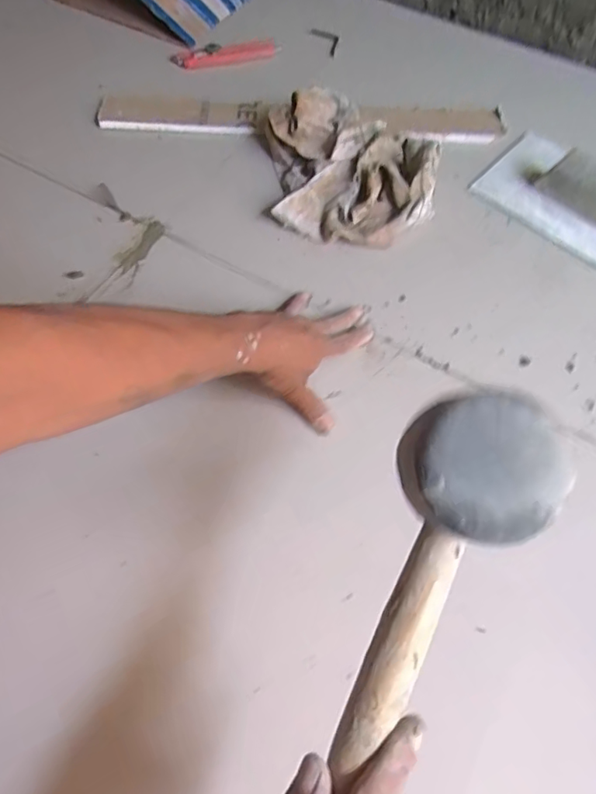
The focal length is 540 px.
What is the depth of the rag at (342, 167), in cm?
63.9
